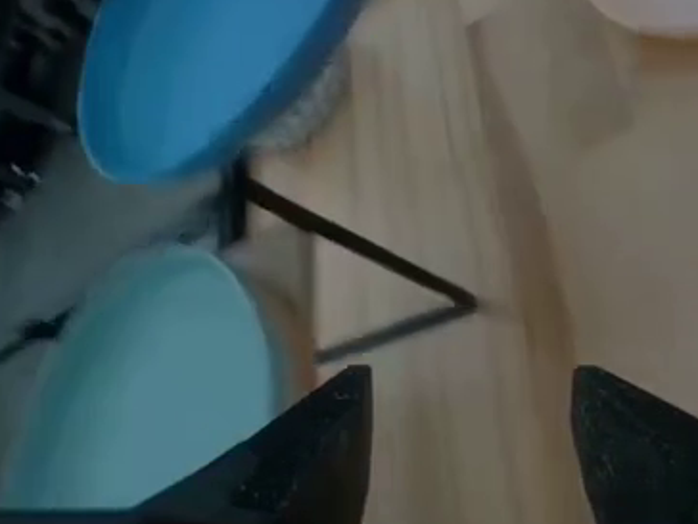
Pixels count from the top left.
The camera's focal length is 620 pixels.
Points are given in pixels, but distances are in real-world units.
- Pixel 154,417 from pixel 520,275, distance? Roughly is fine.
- 22 cm
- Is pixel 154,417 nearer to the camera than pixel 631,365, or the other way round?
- pixel 154,417
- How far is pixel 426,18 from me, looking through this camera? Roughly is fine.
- 50 cm
